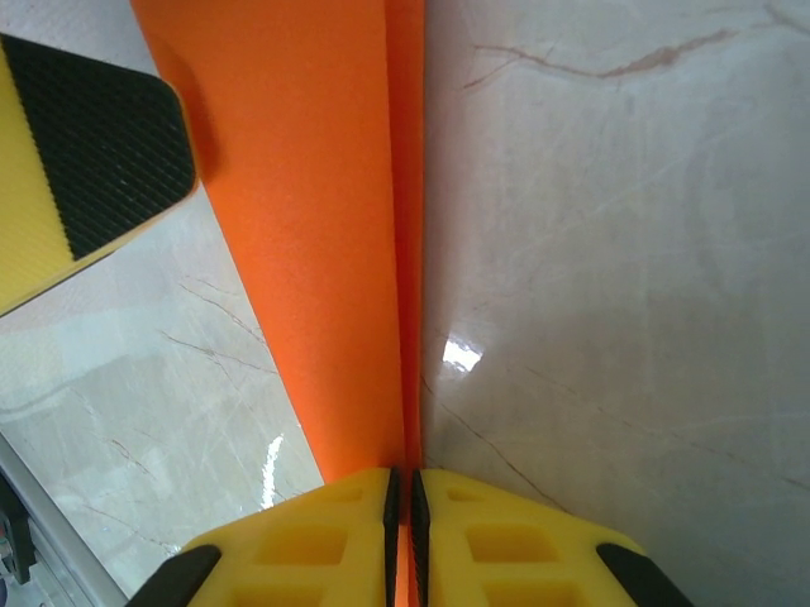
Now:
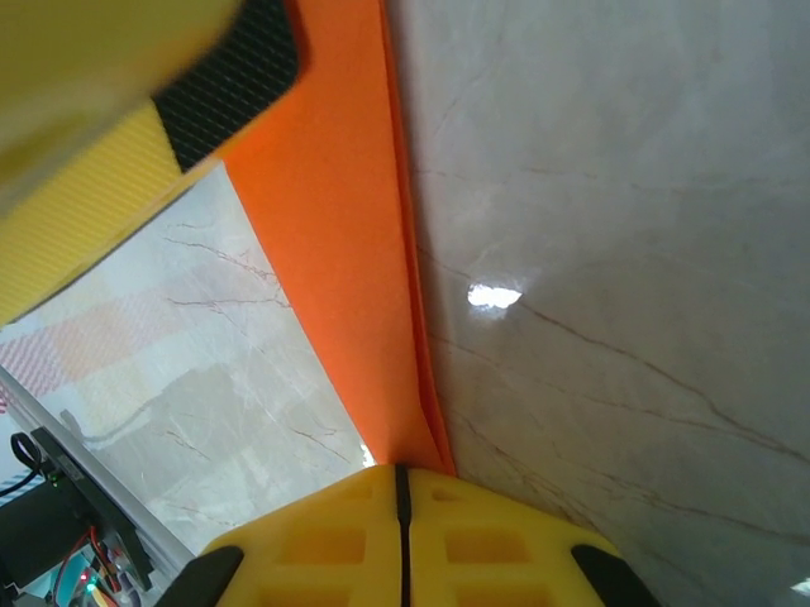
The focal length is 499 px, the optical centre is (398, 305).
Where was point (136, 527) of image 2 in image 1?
[29, 516]
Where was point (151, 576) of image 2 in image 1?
[32, 568]
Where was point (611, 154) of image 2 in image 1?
[589, 383]
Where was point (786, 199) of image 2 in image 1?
[692, 453]
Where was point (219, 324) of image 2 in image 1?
[212, 372]
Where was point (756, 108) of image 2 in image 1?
[685, 394]
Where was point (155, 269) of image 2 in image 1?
[157, 303]
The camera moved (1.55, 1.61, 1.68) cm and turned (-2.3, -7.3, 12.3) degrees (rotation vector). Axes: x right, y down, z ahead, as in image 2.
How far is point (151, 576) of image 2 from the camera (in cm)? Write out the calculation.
Same point in image 1: (32, 568)
Lens distortion: small
With the camera's turn undone = (32, 568) rotated by (2.3, 7.3, -12.3) degrees = (182, 584)
Shift in x = 182 − 151 = 31 px
Pixels from centre = 182 − 398 = -216 px
Depth = (focal length × move right − pixels from centre × move ahead) ÷ shift = (499 × 1.55 − (-216) × 1.68) ÷ 31 = (773.45 − (-362.88)) ÷ 31 = 1136.33 ÷ 31 = 36.7 cm
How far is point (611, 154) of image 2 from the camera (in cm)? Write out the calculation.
Same point in image 1: (589, 383)
Lens distortion: small
With the camera's turn undone = (589, 383) rotated by (2.3, 7.3, -12.3) degrees = (676, 315)
Shift in y = 315 − 154 = 161 px
Pixels from centre = 315 − 305 = 10 px
Depth = (focal length × move down − pixels from centre × move ahead) ÷ shift = (499 × 1.61 − 10 × 1.68) ÷ 161 = (803.39 − 16.8) ÷ 161 = 786.59 ÷ 161 = 4.9 cm
